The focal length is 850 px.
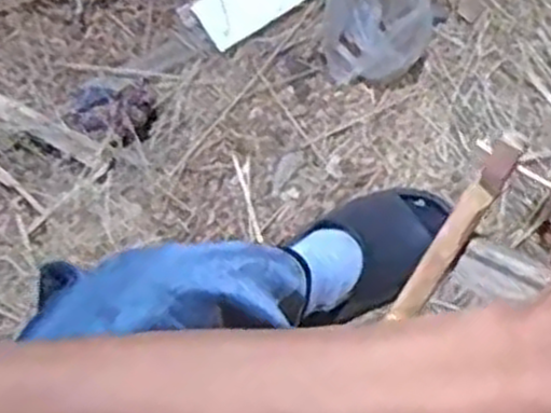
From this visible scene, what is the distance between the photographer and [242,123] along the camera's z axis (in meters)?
0.901

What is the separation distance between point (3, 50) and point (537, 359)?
814 millimetres

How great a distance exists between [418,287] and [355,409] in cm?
5.8

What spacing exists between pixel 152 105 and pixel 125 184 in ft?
0.328

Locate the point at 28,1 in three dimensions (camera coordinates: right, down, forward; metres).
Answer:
(-0.272, -0.227, 0.954)

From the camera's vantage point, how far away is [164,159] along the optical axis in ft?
2.948

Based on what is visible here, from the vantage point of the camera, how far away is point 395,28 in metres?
0.867

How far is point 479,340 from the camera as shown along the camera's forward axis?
272 mm

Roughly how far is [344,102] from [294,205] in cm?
13.0

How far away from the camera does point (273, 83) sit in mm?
931

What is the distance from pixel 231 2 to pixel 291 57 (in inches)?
3.72

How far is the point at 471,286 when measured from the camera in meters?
0.311

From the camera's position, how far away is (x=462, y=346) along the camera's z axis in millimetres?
273

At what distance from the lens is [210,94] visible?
3.034 ft

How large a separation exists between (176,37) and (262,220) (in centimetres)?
23.9

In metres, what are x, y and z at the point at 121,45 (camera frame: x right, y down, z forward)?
(-0.171, -0.180, 0.958)

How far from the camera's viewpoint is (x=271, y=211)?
0.875m

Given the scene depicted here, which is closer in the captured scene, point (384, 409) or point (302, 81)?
point (384, 409)

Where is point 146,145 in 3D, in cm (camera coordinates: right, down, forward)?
(-13.5, -6.5, 90.1)
